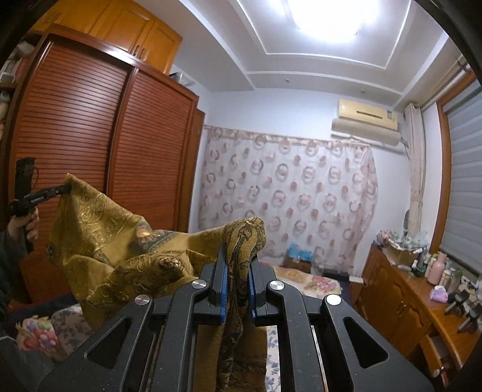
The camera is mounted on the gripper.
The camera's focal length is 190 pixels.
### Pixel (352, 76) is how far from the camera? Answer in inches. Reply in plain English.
The estimated depth of pixel (352, 76) from the camera is 54.1 in.

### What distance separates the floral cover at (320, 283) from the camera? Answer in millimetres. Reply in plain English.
The distance between the lens and the floral cover at (320, 283) is 1294 mm.

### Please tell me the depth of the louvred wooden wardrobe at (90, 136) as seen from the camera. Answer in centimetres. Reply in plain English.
Along the camera's viewing axis, the louvred wooden wardrobe at (90, 136) is 77.9 cm out.

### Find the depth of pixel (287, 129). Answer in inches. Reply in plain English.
In camera coordinates, pixel (287, 129) has a depth of 82.3 in.

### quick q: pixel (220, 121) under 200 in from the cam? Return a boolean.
true

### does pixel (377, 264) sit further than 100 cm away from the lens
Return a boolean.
true

